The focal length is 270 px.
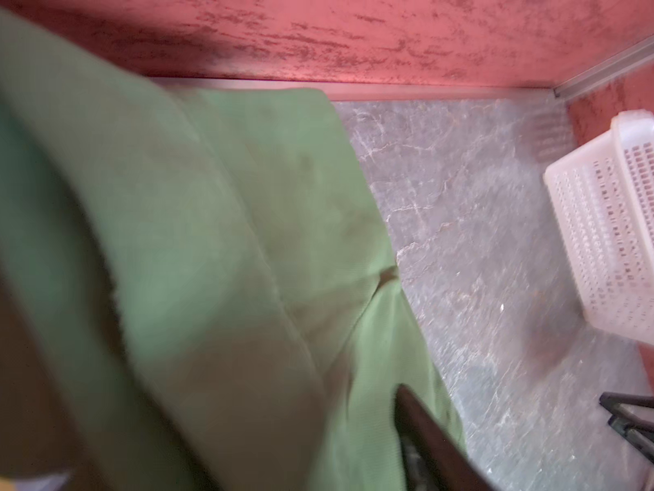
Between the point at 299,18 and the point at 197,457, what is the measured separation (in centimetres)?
25.6

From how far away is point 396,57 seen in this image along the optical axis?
1.021ft

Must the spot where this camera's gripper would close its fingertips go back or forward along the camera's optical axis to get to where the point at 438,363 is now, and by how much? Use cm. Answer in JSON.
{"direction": "forward", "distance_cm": 22.1}

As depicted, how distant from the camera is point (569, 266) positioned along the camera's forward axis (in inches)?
20.81

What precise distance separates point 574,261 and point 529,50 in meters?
0.34

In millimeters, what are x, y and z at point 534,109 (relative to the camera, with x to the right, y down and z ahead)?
(387, -240, 549)

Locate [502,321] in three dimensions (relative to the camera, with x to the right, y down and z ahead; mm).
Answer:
(235, 96, 392)

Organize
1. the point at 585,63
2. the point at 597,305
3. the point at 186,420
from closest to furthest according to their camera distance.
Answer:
1. the point at 186,420
2. the point at 597,305
3. the point at 585,63

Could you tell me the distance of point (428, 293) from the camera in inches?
12.71

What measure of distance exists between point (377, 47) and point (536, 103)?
449 mm

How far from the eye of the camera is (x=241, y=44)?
0.701 ft

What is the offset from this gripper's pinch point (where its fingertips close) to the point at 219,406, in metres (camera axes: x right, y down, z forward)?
(-0.034, 0.009, 0.012)

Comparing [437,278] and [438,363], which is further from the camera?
[437,278]

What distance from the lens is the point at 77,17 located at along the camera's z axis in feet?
0.50

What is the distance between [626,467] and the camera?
0.53 m

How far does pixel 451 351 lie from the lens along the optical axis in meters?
0.33

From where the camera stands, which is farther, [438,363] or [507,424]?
[507,424]

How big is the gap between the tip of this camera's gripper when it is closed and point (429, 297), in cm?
26.1

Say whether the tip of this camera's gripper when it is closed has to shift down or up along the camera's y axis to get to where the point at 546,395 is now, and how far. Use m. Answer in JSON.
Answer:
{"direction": "down", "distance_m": 0.152}

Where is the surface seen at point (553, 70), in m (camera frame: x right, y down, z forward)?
(0.416, -0.301, 0.541)

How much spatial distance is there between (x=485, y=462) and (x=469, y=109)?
435 millimetres

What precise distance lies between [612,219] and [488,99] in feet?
0.83

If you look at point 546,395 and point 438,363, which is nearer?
point 438,363

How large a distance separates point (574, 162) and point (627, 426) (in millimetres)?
348

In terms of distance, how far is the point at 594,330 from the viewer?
545mm

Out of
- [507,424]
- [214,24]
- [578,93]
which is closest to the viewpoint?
[214,24]

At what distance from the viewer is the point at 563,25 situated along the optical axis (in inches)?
14.53
